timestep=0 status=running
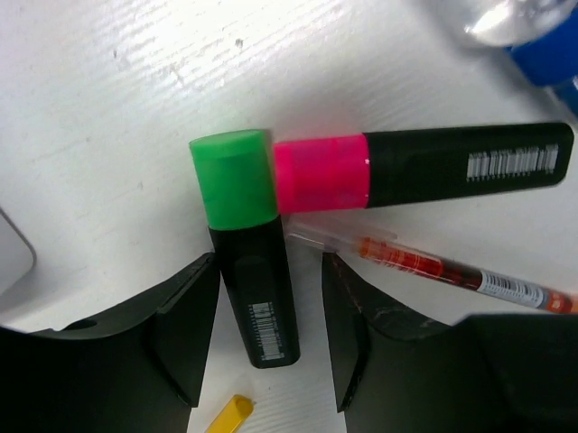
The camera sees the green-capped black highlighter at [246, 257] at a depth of 12.9cm.
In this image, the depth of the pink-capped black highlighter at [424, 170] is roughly 12.0cm.
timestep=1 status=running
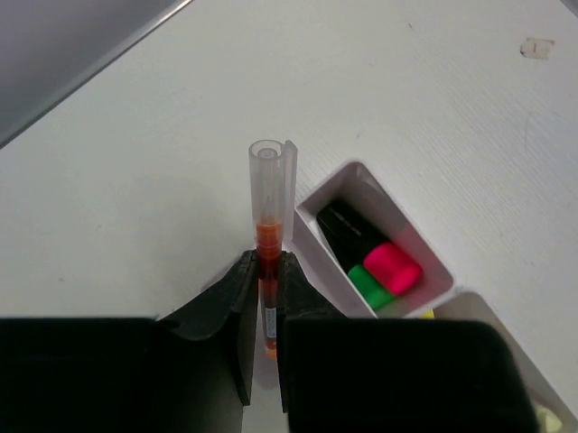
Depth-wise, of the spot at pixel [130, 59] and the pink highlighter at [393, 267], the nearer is the pink highlighter at [393, 267].
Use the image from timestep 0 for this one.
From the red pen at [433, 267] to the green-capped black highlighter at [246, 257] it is 7.9cm.
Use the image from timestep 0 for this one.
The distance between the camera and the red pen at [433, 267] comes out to 14.7cm.
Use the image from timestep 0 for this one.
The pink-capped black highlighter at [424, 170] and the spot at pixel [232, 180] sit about 6.5cm from each other.
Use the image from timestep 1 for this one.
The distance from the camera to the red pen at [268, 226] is 15.3cm.
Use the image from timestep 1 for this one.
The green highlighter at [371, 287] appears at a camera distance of 25.7cm.
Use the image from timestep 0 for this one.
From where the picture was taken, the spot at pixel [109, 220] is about 14.3cm away.
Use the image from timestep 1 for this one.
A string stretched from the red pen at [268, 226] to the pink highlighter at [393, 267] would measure 12.5cm.
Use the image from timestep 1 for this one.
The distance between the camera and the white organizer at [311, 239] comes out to 24.1cm.
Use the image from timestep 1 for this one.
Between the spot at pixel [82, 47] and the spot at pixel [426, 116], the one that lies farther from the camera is the spot at pixel [82, 47].
